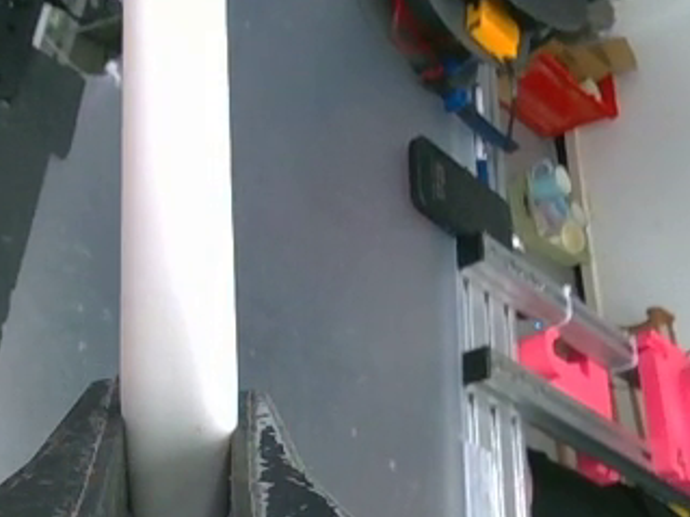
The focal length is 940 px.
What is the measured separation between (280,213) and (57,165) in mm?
185

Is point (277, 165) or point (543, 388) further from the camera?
point (543, 388)

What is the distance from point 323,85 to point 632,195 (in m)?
2.275

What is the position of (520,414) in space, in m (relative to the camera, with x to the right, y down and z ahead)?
(0.144, 0.130, 0.805)

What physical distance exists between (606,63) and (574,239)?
61.9 centimetres

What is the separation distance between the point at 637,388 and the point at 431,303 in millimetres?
320

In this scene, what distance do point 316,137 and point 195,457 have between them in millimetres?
626

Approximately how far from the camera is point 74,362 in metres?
0.490

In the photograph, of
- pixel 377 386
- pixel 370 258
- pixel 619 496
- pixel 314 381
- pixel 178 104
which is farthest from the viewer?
pixel 619 496

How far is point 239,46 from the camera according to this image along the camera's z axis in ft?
2.304

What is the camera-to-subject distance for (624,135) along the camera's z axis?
2.991m

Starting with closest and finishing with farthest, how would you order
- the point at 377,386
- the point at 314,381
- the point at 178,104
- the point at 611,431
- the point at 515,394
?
1. the point at 178,104
2. the point at 314,381
3. the point at 377,386
4. the point at 515,394
5. the point at 611,431

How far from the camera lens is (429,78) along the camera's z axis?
898 millimetres

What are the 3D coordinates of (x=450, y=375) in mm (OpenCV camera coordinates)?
(82, 93, 760)

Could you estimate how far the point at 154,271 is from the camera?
11.9 centimetres

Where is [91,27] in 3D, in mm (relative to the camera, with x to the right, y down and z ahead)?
(-163, -149, 585)

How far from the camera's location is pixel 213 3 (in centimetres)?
13.0

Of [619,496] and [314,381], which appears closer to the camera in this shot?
[314,381]

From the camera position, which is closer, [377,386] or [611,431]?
[377,386]

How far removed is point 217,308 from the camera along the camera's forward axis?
121 mm

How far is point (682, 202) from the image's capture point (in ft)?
9.046

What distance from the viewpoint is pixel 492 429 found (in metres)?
0.775

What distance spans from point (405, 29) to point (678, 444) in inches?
18.60
